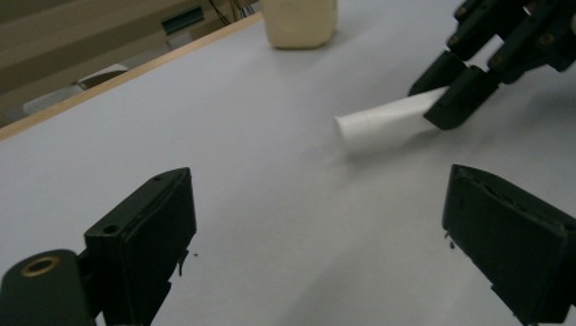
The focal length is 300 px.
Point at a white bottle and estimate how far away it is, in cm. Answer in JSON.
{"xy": [299, 19], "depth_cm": 33.4}
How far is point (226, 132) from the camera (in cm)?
26.7
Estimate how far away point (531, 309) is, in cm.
6.3
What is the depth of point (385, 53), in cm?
32.7
